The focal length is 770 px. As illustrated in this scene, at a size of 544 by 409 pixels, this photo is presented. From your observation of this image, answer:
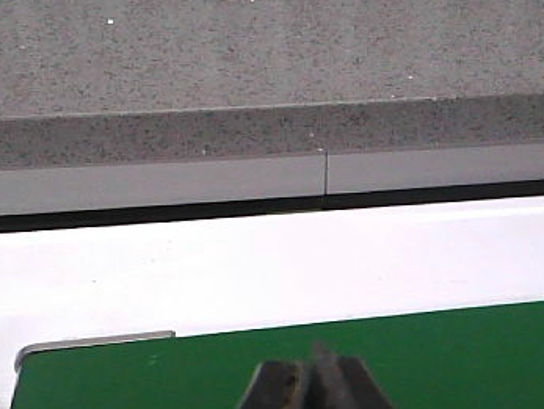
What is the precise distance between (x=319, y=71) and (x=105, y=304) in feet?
0.75

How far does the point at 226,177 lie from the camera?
22.72 inches

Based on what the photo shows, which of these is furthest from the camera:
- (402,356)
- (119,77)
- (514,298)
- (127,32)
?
(127,32)

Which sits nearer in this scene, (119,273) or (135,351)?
(135,351)

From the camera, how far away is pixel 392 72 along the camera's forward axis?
0.57 meters

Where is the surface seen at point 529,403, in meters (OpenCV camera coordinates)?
(0.121, 0.094, 0.356)

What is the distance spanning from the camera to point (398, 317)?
0.40 meters

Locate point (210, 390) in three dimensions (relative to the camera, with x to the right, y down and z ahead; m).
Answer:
(-0.030, 0.090, 0.371)

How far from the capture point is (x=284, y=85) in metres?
0.56

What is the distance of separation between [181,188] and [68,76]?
11.5 centimetres

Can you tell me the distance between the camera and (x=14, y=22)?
65.0 cm

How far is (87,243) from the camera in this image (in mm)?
572

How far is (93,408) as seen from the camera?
0.36m

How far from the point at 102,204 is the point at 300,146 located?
157 millimetres

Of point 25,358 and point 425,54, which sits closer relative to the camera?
point 25,358

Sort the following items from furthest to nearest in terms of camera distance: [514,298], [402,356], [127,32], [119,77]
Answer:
[127,32]
[119,77]
[514,298]
[402,356]

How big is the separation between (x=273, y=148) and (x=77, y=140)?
0.446ft

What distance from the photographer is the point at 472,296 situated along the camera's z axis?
20.23 inches

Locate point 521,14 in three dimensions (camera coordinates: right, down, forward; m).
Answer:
(0.209, -0.158, 0.644)

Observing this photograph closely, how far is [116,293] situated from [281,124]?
16.3 cm

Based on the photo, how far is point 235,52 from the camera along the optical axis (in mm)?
600

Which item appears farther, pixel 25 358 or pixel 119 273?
pixel 119 273

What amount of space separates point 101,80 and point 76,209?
98mm
